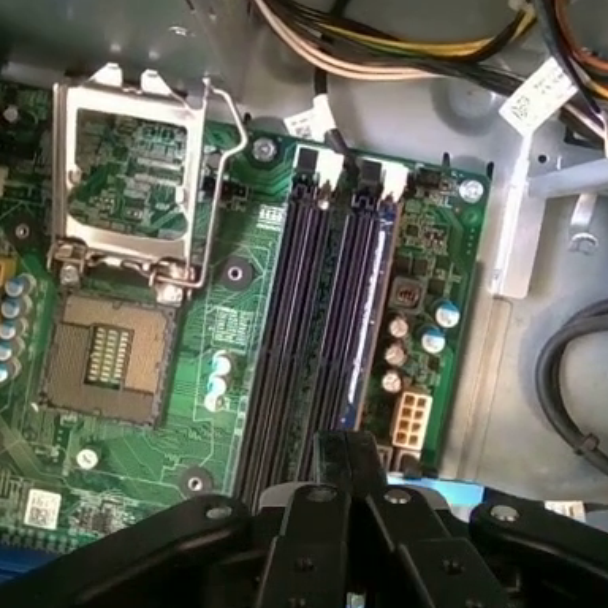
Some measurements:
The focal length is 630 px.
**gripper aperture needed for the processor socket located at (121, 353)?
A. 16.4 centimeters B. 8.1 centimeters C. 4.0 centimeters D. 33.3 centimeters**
C. 4.0 centimeters

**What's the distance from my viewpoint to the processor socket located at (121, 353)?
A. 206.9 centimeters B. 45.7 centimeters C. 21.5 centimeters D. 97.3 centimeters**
C. 21.5 centimeters

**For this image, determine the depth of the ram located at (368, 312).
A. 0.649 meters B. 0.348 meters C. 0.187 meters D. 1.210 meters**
C. 0.187 meters

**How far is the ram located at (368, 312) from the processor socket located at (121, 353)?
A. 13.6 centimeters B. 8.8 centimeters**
B. 8.8 centimeters

